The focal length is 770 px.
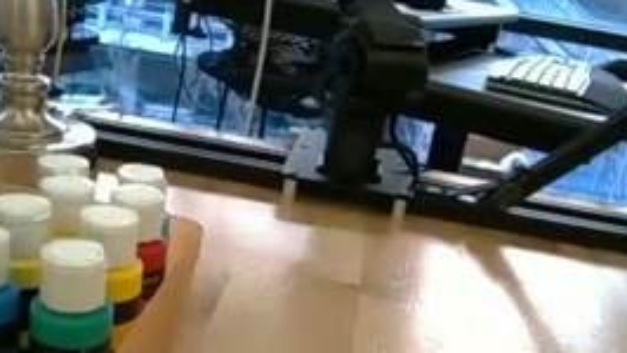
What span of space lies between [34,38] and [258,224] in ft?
0.795

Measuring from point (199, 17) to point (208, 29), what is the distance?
47 mm

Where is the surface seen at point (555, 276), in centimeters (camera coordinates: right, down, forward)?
(20.6, 8.7, 65.2)

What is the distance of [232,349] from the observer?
17.64 inches

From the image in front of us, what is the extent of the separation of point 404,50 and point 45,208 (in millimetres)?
430

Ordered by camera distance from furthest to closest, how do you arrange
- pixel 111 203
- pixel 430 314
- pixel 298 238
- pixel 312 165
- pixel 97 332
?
pixel 312 165 → pixel 298 238 → pixel 430 314 → pixel 111 203 → pixel 97 332

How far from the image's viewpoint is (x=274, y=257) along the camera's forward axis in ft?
1.934

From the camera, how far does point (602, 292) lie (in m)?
0.634

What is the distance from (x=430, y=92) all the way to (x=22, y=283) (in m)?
0.867

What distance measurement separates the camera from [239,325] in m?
0.476

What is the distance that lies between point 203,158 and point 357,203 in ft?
0.519

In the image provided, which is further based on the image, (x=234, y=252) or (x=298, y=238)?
(x=298, y=238)

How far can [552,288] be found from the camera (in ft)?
2.055

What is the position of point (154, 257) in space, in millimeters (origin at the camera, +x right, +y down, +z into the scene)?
(-81, 42, 385)

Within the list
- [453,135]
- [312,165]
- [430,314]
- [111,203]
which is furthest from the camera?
[453,135]

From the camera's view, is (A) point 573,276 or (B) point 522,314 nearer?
(B) point 522,314

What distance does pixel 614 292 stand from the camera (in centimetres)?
63.9

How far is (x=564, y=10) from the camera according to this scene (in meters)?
3.526

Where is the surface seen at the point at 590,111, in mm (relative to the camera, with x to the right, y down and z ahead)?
(378, -85, 1070)

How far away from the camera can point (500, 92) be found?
110.2cm

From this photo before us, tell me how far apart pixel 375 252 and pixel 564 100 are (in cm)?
56.3

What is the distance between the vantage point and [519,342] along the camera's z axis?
519mm

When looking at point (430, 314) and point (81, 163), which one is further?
point (430, 314)
